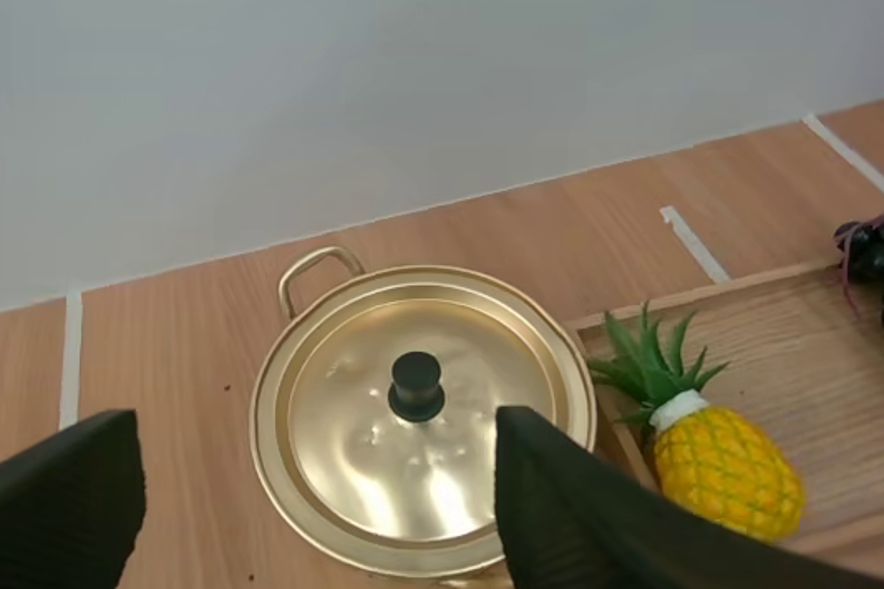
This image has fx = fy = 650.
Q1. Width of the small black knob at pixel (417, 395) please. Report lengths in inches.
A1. 0.9 in.

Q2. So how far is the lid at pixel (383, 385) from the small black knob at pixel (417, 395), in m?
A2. 0.026 m.

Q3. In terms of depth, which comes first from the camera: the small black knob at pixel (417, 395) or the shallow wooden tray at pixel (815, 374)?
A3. The small black knob.

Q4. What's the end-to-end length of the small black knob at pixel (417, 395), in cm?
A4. 3.3 cm.

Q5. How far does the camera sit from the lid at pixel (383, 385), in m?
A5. 0.318 m.

